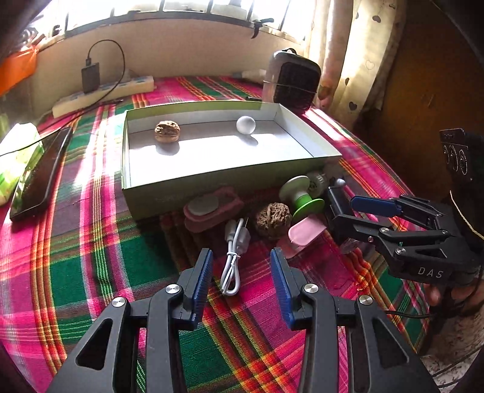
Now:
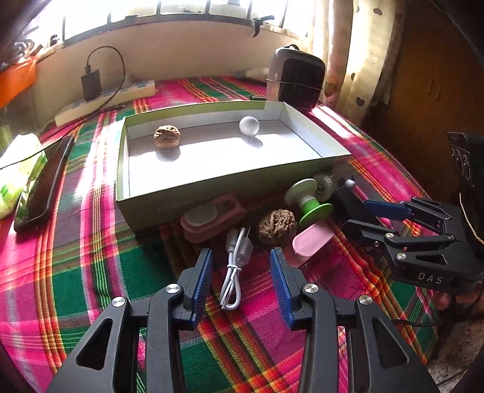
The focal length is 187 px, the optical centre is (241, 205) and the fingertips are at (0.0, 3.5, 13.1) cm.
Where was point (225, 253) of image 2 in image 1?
[225, 243]
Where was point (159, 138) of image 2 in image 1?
[160, 133]
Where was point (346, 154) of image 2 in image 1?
[337, 155]
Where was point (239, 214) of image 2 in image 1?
[237, 206]
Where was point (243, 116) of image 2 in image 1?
[240, 115]
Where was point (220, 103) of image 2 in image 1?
[217, 101]
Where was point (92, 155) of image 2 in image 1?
[91, 146]
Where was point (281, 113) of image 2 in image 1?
[276, 114]
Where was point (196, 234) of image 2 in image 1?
[197, 223]
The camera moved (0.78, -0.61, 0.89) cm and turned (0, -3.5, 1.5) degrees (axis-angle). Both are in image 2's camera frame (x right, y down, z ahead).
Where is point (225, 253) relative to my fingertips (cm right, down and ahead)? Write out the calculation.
Match in image 1: (225, 243)
Lens distortion: small
Corrected for the turn = (225, 243) rotated by (0, 3.5, -1.5) degrees = (237, 243)
Shift in x = 237 - 225 = 12 px
Pixels from centre = 237 - 241 = -4 px
Depth = (focal length * move right - pixels from centre * move ahead) / shift = (187 * 0.78 - (-4) * 0.89) / 12 = (145.86 - (-3.56)) / 12 = 149.42 / 12 = 12.5 cm
Right of the camera = (x - centre x) * depth / focal length = (225 - 241) * 12.5 / 187 = -1.1 cm
Down from the camera = (y - centre y) * depth / focal length = (253 - 205) * 12.5 / 187 = 3.2 cm
From the fingertips = (right, down, depth) - fingertips = (-1.1, 3.2, 12.5) - (0.0, 3.5, 13.1) = (-1.1, -0.3, -0.6) cm
Between the fingers? yes
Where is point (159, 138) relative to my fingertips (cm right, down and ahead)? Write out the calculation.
Match in image 1: (160, 133)
Lens distortion: large, but it mostly cancels out here
Corrected for the turn = (160, 133) rotated by (0, 3.5, -1.5) degrees = (171, 137)
Shift in x = 171 - 159 = 12 px
Pixels from centre = 171 - 241 = -70 px
Depth = (focal length * move right - pixels from centre * move ahead) / shift = (187 * 0.78 - (-70) * 0.89) / 12 = (145.86 - (-62.3)) / 12 = 208.16 / 12 = 17.3 cm
Right of the camera ≈ -8.6 cm
Down from the camera ≈ -7.0 cm
From the fingertips = (right, down, depth) - fingertips = (-8.6, -7.0, 17.3) - (0.0, 3.5, 13.1) = (-8.6, -10.5, 4.2) cm
Between the fingers? no
